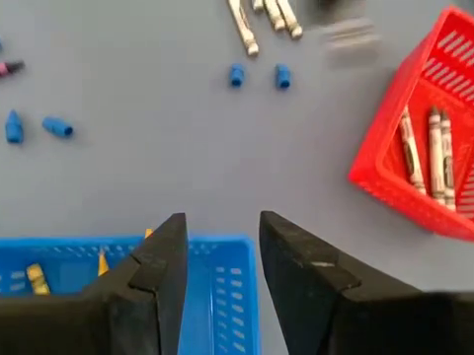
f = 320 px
**Question:** you need to point at the red basket seen at (x=452, y=74) - up or down in your camera picture?
**Answer:** up

**Question:** what's the side-to-side gap from the fingers to the red basket seen at (x=452, y=74)
No need to be exact.
**Answer:** 207 mm right

**Question:** Along the tool's pointing axis, how far past the tip is the blue basket seen at (x=219, y=321)? No need to be exact.
**Answer:** 68 mm

**Question:** The red basket seen at (x=452, y=74) — how far ahead of the fingertips along the approach axis? No need to be exact.
**Answer:** 185 mm

